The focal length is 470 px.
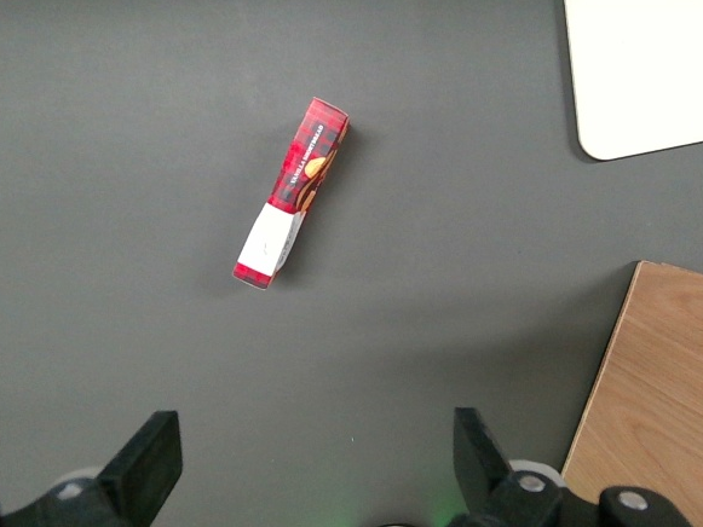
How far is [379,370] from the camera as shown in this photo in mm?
643

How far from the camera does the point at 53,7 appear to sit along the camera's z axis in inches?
21.77

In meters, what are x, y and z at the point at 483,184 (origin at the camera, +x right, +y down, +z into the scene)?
(0.168, -0.101, 0.597)

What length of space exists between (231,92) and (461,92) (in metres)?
0.283

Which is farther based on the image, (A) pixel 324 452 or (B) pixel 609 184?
(A) pixel 324 452

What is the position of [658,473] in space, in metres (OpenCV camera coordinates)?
(0.333, 0.227, 0.508)

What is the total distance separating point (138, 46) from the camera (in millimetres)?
562

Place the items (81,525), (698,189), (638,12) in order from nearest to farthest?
(81,525), (638,12), (698,189)

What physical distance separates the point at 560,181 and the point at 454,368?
11.07 inches

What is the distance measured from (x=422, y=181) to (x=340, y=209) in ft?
0.362

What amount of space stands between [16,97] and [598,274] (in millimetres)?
773

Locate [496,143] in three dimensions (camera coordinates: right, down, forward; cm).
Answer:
(18.2, -15.1, 58.8)

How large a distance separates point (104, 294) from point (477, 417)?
60.4 cm

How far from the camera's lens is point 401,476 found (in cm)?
67.3

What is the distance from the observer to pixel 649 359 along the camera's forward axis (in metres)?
0.556

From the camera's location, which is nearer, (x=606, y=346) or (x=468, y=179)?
(x=468, y=179)

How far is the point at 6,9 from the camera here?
0.553 metres

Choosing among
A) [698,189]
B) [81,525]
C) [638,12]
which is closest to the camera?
[81,525]

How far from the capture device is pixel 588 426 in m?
0.631

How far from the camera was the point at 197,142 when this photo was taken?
584mm

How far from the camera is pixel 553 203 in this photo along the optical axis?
0.603m

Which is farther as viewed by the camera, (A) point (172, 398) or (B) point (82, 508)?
(A) point (172, 398)

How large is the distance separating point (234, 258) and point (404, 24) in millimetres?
358
